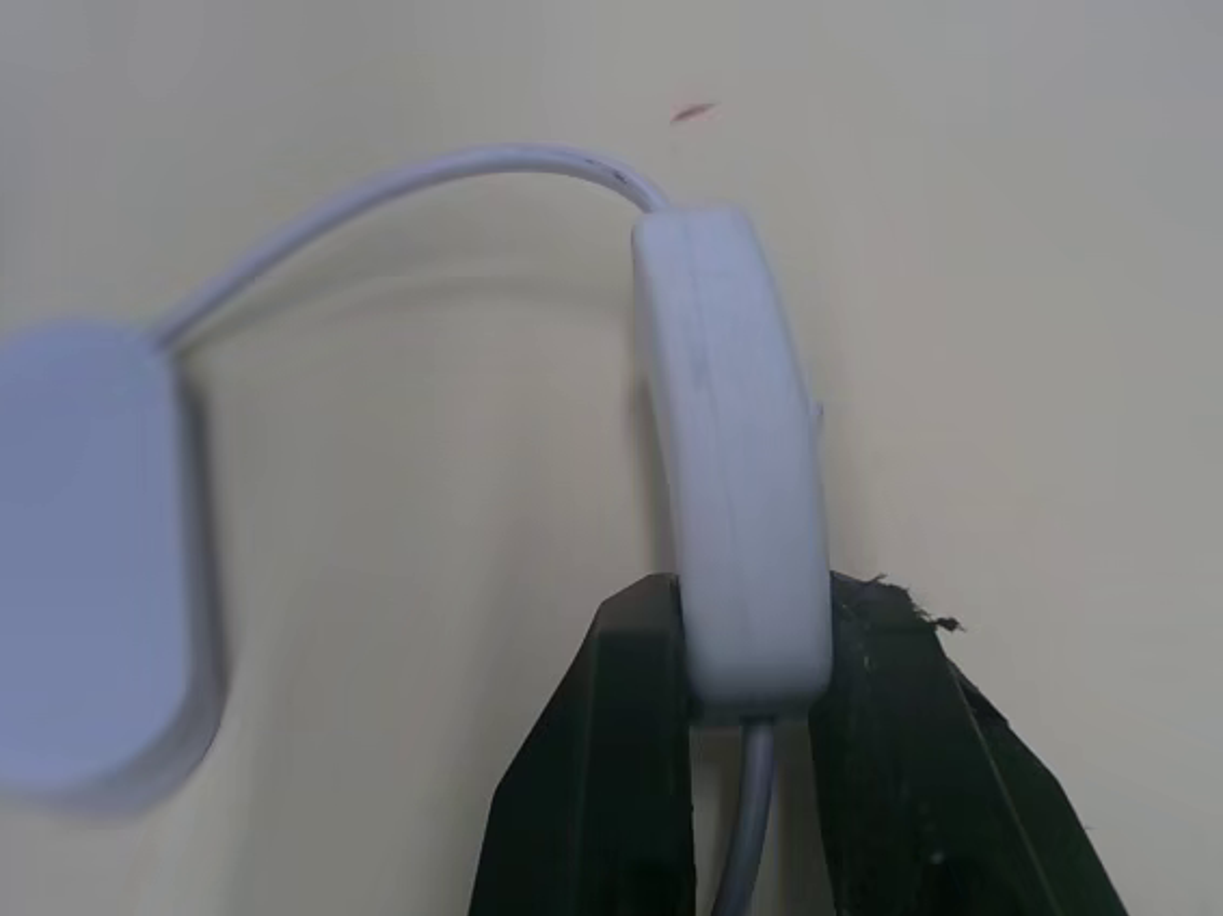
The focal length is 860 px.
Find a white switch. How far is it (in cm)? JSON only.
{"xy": [729, 508], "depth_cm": 7.7}
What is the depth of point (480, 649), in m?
0.114
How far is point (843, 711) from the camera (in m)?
0.073
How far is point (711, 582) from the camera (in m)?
0.075
